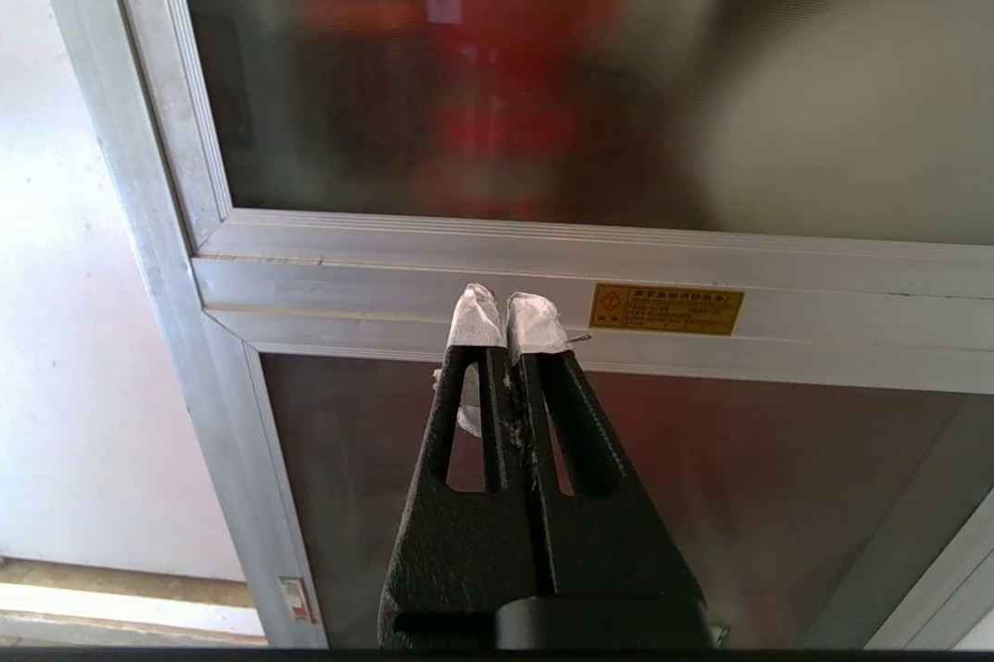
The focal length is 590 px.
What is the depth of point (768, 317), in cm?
34.9
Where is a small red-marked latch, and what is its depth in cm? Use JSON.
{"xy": [293, 589], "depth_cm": 58.5}
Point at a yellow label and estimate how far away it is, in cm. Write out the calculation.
Position in the image: (632, 306)
Opposite edges: (593, 304), (737, 313)
Size in pixels = sqrt((737 - 593)**2 + (313 - 304)**2) = 144 px
Real size ~ 8.6 cm
Depth = focal length * real size / size in pixels = 590 * 8.6 / 144 = 35.2 cm
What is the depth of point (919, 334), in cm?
34.5
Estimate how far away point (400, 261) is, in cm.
36.1
